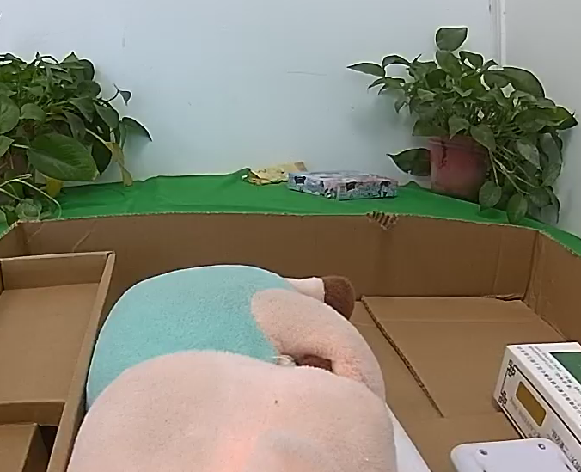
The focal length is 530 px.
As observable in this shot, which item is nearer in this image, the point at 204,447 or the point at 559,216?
the point at 204,447

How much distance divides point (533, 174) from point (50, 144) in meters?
0.85

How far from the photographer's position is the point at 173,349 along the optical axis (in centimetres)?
15.0

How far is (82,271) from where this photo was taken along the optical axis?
300 mm

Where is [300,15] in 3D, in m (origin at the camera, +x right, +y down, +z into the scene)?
(0.043, -0.497, 1.114)

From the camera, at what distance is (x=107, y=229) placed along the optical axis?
14.74 inches

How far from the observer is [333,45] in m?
1.14

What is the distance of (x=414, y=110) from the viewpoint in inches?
39.89

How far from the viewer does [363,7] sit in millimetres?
1133

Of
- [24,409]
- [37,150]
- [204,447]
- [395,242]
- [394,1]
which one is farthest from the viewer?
[394,1]

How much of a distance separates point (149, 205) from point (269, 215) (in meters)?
0.47

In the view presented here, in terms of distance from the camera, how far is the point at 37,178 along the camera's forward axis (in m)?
0.80

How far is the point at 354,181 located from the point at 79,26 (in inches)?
25.74

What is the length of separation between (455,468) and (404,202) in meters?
0.80

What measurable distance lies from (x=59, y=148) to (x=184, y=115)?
1.186ft

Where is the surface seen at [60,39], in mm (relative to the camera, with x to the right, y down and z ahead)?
(-454, -457, 1019)

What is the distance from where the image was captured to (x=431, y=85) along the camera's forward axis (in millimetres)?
1068

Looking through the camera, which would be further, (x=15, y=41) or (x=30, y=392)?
(x=15, y=41)

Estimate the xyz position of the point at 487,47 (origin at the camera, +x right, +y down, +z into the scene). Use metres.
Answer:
(0.498, -0.495, 1.205)

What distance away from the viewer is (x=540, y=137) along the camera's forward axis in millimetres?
1001

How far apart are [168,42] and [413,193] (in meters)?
0.59

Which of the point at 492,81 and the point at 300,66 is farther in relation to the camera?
the point at 300,66

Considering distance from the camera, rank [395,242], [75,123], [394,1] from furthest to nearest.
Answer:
[394,1], [75,123], [395,242]
